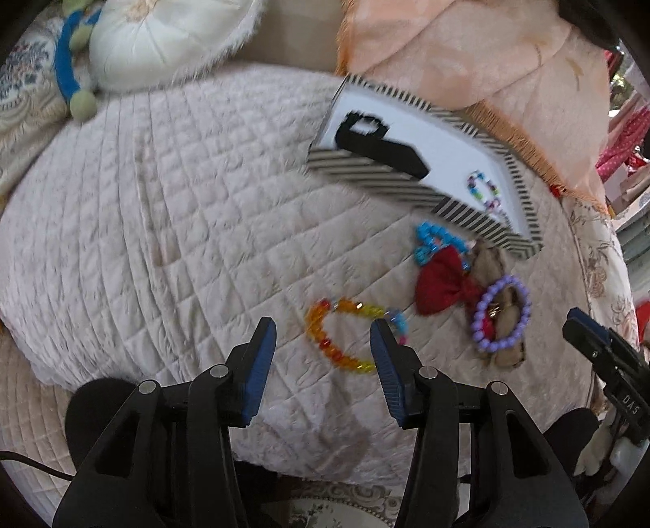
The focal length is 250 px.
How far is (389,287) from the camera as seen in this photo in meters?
0.208

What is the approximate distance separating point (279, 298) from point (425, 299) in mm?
119

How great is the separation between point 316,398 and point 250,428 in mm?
54

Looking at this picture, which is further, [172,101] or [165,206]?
[172,101]

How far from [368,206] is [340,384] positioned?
0.555 ft

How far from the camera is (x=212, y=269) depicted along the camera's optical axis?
18.3 cm

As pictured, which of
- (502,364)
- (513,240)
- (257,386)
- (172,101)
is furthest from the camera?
(172,101)

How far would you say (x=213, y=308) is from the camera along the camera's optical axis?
6.73 inches

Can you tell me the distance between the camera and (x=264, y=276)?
190 mm

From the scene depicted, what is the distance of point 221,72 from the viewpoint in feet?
1.084

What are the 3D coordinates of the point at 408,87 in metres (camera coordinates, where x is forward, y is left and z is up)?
(0.370, -0.165, 0.342)

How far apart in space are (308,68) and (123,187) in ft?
1.436

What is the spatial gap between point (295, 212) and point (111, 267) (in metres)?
0.179

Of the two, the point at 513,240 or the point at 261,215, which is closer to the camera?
the point at 261,215

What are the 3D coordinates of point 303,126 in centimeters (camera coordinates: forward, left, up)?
(28.5, 2.3, 17.8)

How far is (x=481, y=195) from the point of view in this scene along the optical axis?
0.290 meters

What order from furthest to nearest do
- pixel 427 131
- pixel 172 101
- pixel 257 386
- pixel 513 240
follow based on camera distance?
1. pixel 427 131
2. pixel 172 101
3. pixel 513 240
4. pixel 257 386

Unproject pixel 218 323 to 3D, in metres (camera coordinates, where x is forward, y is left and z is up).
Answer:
(0.167, 0.075, -0.042)

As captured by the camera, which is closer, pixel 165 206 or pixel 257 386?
pixel 257 386

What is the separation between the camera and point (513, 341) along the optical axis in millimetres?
168

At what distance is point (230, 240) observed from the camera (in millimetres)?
198

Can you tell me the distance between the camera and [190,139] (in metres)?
0.243

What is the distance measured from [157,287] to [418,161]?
0.292 meters
